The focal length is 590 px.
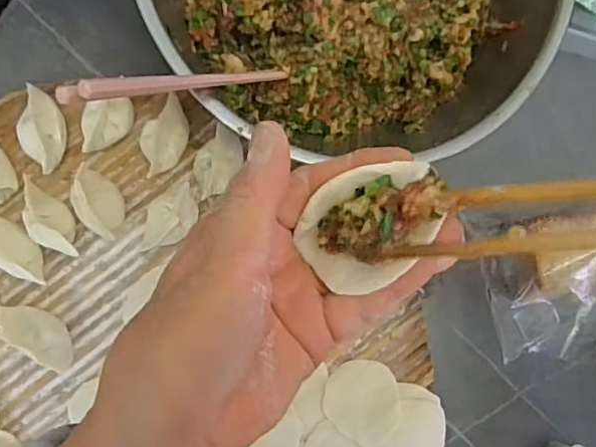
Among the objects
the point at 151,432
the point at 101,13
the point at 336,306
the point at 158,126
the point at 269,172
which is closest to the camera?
the point at 151,432

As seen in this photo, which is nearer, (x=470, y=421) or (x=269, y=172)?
(x=269, y=172)

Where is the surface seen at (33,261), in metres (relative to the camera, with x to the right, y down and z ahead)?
(-0.175, 0.027, 0.400)

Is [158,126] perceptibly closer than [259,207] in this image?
No

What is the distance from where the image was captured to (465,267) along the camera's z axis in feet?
1.502

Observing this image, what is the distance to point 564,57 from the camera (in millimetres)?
479

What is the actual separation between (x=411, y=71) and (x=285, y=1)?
0.319 feet

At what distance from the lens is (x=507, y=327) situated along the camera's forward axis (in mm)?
420

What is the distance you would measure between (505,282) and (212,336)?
11.74 inches

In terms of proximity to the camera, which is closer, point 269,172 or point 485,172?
point 269,172

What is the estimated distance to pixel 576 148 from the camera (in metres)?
0.470

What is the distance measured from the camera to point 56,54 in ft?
1.472

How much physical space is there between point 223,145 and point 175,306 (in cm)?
23.2

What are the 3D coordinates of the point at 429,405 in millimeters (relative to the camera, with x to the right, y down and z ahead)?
(99, 136, 422)

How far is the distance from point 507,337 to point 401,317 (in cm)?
7.8

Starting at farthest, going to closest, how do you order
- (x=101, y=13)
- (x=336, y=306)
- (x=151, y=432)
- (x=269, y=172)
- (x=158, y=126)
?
(x=101, y=13) → (x=158, y=126) → (x=336, y=306) → (x=269, y=172) → (x=151, y=432)

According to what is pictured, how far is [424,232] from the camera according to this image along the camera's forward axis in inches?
8.68

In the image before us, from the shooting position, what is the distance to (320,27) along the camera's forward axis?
0.408m

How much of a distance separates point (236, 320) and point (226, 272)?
0.62 inches

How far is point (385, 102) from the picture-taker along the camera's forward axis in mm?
445

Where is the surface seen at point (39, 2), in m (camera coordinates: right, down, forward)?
(-0.180, -0.151, 0.445)

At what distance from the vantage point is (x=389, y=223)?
0.214m

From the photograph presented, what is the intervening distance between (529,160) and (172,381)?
0.379 metres
